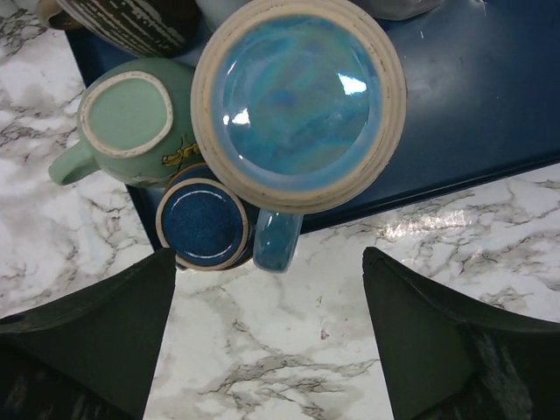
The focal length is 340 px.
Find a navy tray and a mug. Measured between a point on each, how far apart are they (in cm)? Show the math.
Navy tray: at (481, 60), depth ~ 21.8 cm
Mug: at (135, 129), depth ~ 18.2 cm
Difference in the image plane ~ 21.3 cm
Depth difference = 21.8 - 18.2 = 3.6 cm
Straight-line distance = sqrt(difference in the image plane**2 + depth difference**2) = sqrt(21.3**2 + 3.6**2) = 21.6 cm
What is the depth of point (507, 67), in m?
0.22
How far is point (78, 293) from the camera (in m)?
0.10
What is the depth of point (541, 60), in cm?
21.4
